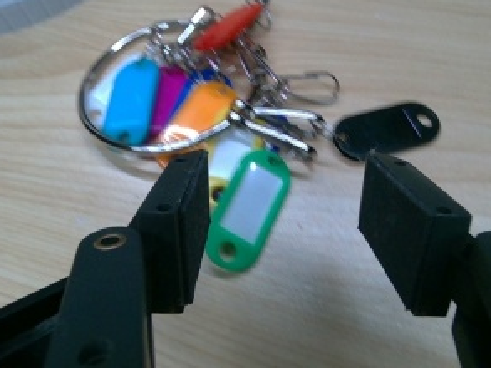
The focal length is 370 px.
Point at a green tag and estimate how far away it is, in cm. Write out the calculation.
Pixel: (252, 196)
Opposite edges: (221, 267), (273, 153)
Span in the image = sqrt((273 - 221)^2 + (267 - 153)^2) = 125 px
Actual span ≈ 4.7 cm
Depth = focal length * actual span / span in the image = 370 * 4.7 / 125 = 13.9 cm
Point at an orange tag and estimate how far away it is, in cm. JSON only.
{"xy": [203, 111], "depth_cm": 15.1}
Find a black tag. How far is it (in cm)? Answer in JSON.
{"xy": [387, 129], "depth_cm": 15.2}
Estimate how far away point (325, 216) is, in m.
0.137
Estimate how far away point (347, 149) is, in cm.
14.7
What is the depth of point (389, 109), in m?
0.157
